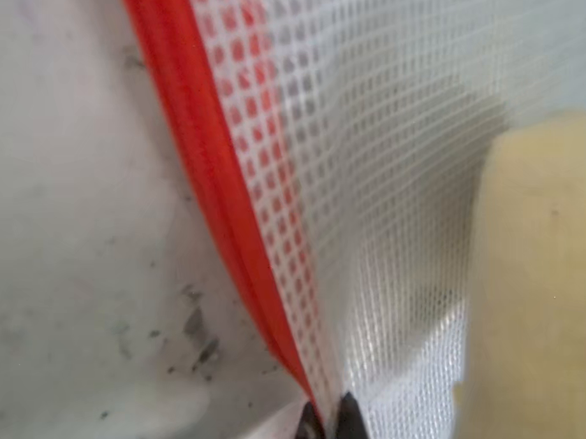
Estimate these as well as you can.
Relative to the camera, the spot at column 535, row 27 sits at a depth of 10 cm.
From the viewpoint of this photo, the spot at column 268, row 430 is 10 cm away.
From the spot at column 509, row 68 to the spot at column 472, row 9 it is 2 cm.
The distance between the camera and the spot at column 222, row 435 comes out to 9 cm.
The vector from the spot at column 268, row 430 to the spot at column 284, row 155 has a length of 6 cm.
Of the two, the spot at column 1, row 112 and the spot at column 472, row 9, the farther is the spot at column 472, row 9.
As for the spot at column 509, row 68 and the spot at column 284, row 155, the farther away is the spot at column 509, row 68.
